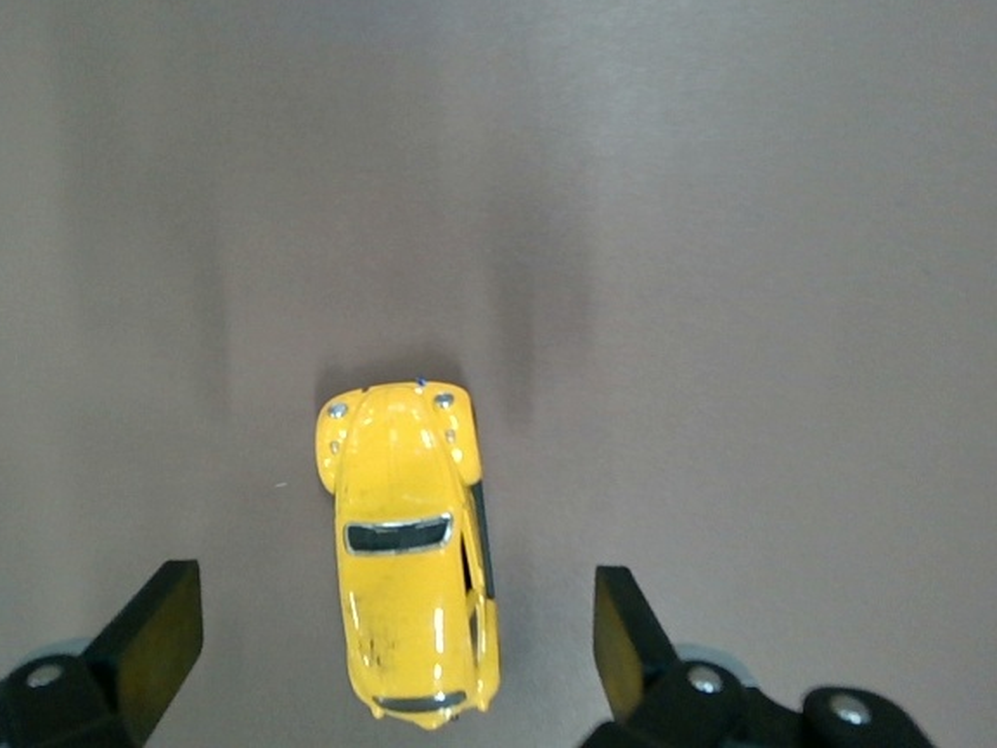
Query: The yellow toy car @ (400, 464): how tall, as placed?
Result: 3.6 centimetres
